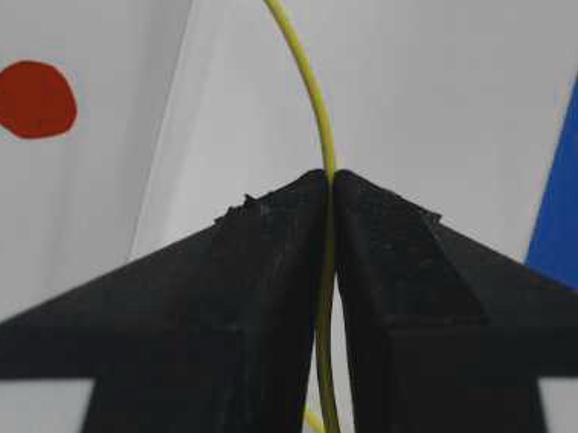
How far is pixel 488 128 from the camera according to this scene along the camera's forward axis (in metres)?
0.223

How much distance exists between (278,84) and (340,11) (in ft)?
0.071

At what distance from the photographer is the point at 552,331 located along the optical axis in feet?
0.255

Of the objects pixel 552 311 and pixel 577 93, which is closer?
pixel 552 311

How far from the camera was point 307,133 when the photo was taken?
0.720 feet

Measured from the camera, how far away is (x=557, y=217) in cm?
23.1

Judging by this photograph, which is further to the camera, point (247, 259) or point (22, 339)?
point (247, 259)

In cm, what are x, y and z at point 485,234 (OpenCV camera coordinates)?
(4.6, 0.4, 22.8)

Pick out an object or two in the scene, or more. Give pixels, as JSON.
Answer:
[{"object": "solder", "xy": [298, 52]}]

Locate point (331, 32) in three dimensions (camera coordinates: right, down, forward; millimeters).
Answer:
(10, -41, 215)

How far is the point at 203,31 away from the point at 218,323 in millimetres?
136

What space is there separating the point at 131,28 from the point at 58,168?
0.104ft

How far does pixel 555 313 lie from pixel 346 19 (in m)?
0.142

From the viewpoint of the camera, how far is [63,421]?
0.225ft

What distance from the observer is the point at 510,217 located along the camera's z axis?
0.228 m

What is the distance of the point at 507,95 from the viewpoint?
221mm

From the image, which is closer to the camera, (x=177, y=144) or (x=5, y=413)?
(x=5, y=413)

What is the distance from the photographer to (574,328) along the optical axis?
78 millimetres
